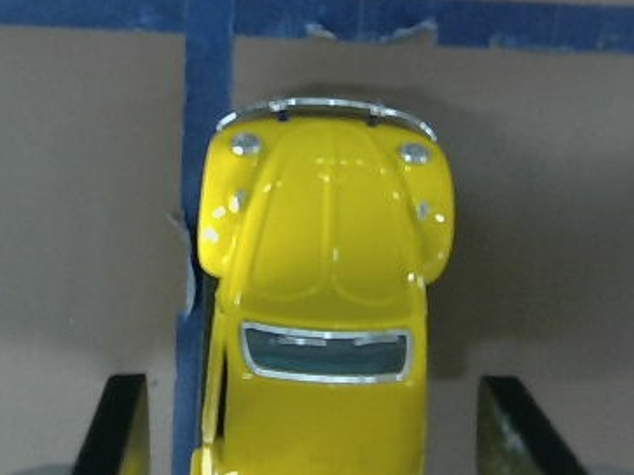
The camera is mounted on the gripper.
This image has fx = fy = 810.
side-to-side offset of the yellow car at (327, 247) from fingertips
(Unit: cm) About 0.2 cm to the right.
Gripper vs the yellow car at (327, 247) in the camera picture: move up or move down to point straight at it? It's up.
